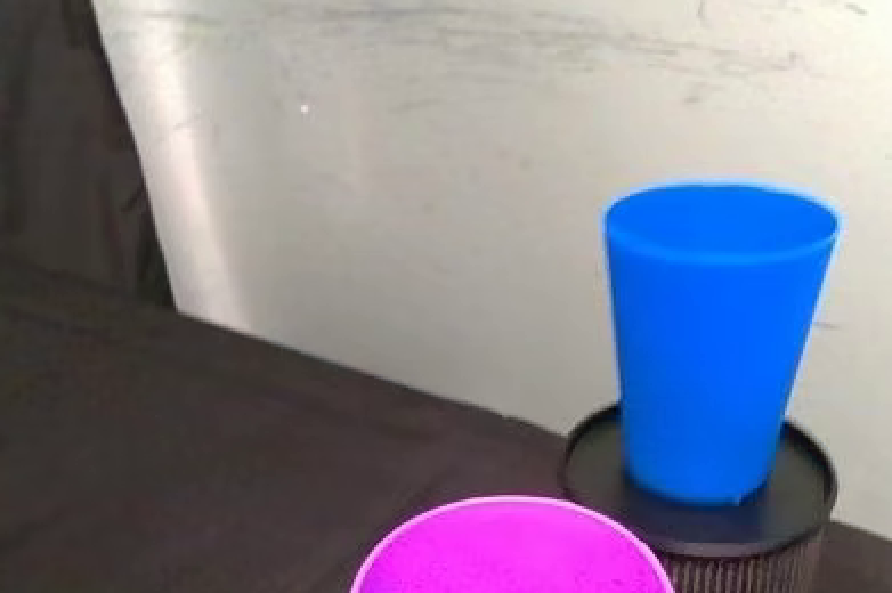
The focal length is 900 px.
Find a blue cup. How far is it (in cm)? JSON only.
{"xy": [717, 265], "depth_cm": 21.9}
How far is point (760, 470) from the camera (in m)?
0.265
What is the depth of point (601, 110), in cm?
68.1
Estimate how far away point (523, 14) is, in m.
0.682
